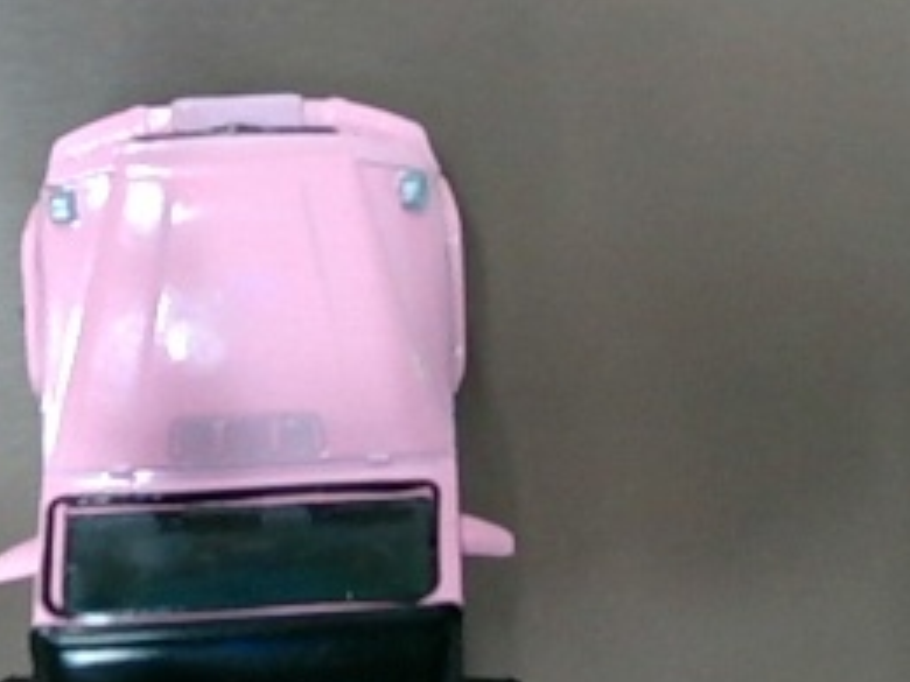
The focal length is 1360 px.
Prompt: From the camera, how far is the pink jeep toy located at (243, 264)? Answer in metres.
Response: 0.149 metres

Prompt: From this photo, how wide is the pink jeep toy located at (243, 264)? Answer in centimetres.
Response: 5.0 centimetres

